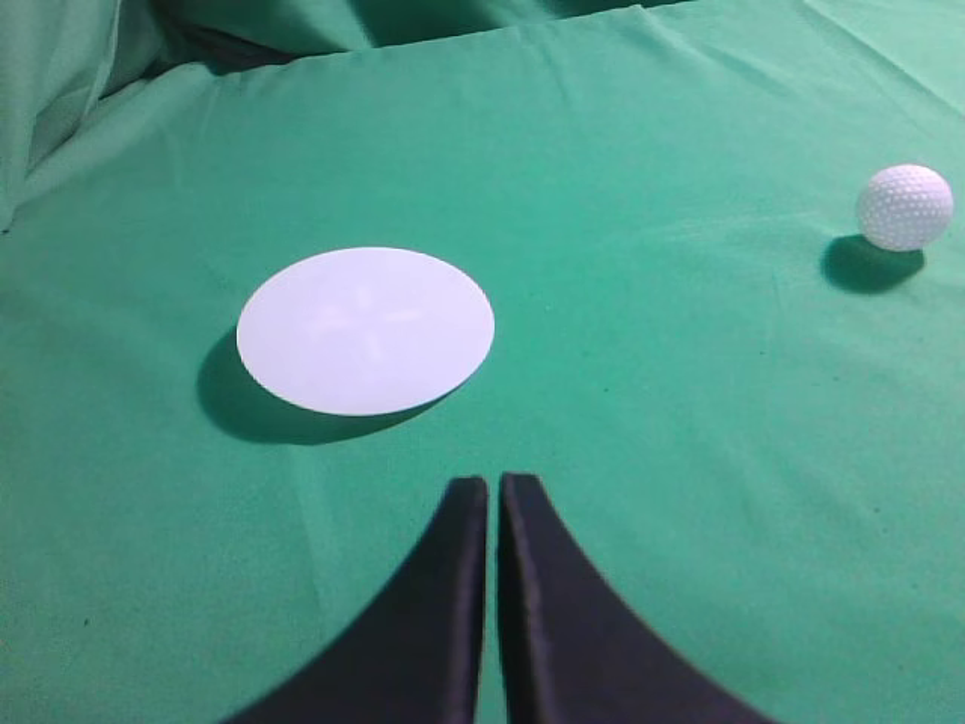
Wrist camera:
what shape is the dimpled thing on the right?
it's round like a ball.
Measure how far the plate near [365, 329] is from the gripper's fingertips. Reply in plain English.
The gap from the gripper tips to the plate near [365, 329] is around 9.2 inches.
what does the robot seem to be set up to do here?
it looks like it may be about to pick up the ball, perhaps to put it on the disc.
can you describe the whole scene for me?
a flat white disc, probably a plate, and a dimpled white ball are sitting on a green cloth. the ball is off to the right and the disc is left of the middle. dark gripper fingers reach in from the bottom edge, and the cloth bunches up at the top left.
